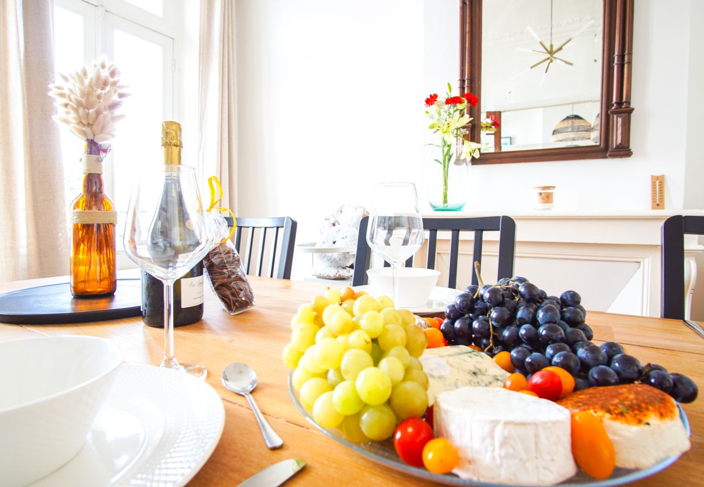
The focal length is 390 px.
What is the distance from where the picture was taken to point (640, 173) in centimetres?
211

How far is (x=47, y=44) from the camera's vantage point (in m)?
2.22

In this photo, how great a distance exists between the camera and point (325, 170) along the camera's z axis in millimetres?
3219

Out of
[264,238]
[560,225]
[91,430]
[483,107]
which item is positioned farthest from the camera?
[483,107]

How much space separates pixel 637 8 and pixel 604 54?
260 millimetres

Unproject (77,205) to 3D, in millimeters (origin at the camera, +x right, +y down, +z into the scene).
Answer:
(-631, -88, 888)

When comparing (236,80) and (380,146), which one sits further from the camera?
(236,80)

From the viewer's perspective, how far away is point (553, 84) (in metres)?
2.26

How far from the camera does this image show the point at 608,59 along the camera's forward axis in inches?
83.2

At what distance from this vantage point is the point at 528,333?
0.45 m

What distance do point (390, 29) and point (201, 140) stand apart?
1779mm

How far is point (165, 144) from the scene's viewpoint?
630 millimetres

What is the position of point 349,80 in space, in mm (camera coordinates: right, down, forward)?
(-24, -1297, 3084)

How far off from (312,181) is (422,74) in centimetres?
121

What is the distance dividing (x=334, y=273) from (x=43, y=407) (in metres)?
2.21

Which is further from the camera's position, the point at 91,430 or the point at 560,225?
the point at 560,225

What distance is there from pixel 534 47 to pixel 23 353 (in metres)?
2.71

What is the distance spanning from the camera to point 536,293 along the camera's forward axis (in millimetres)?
509

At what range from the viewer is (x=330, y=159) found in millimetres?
3188

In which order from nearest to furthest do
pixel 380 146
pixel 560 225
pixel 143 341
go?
pixel 143 341, pixel 560 225, pixel 380 146

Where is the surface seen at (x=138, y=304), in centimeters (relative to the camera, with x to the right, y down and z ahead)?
(-45, 13, 83)

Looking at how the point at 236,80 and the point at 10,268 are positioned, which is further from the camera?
the point at 236,80

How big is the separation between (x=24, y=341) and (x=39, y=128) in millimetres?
2468
